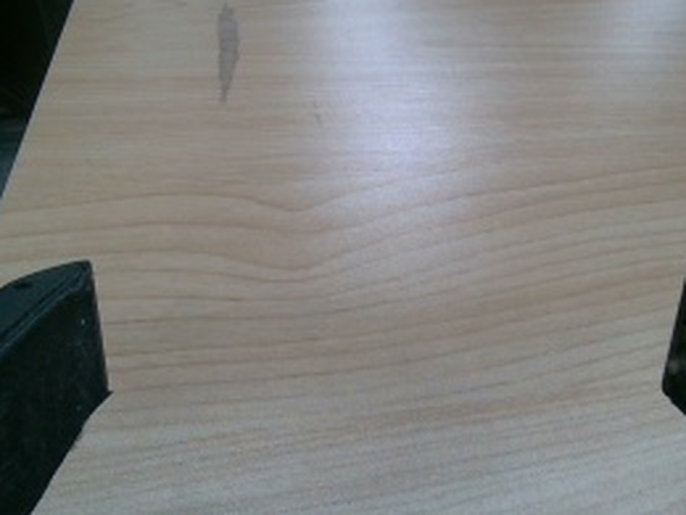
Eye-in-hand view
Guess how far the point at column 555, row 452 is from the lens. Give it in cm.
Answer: 13.8 centimetres
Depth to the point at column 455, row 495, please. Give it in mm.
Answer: 130 millimetres
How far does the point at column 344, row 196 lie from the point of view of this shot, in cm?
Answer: 19.9 centimetres
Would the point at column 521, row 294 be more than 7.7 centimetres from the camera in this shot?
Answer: yes
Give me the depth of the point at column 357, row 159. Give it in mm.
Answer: 214 millimetres
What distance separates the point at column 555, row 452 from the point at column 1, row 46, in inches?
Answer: 61.3 inches
